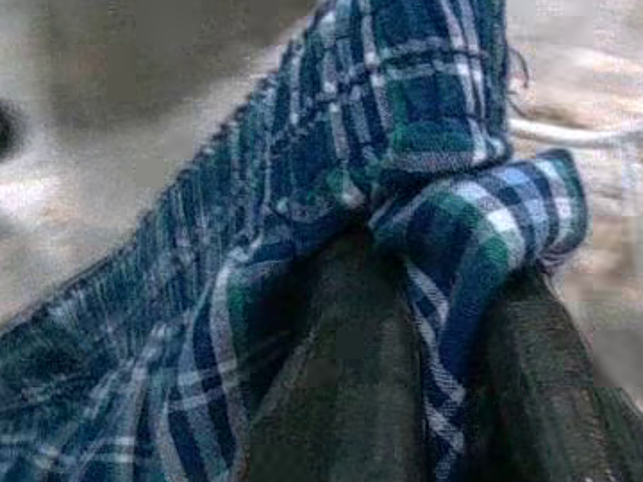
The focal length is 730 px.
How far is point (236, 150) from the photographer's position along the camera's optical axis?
0.412 ft

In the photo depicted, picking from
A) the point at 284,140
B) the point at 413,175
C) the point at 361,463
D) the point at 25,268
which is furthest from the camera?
the point at 25,268

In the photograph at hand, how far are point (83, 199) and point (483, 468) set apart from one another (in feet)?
2.59

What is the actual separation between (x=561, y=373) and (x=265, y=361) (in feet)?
0.14

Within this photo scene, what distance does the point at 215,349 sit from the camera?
0.09 meters

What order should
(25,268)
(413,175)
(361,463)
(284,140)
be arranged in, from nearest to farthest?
(361,463), (413,175), (284,140), (25,268)

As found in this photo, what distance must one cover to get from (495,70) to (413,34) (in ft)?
0.04

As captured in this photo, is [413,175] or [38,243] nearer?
[413,175]

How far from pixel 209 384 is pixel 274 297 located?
14 millimetres

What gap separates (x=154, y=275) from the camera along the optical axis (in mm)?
146

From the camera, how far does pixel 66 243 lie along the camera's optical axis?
0.79 m

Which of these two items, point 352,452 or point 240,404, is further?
point 240,404

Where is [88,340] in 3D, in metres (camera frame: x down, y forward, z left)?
(0.022, 0.166, 0.052)

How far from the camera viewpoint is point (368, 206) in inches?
3.30

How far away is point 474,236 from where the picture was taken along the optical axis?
0.07m

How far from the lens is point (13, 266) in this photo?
760mm

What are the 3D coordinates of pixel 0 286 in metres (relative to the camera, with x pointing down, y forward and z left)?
(0.046, 0.752, 0.322)

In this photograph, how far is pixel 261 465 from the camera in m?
0.06

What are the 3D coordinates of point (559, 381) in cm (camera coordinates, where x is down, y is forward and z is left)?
(1.2, 6.2, -2.1)

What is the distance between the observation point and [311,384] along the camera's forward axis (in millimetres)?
64

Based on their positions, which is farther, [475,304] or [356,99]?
[356,99]
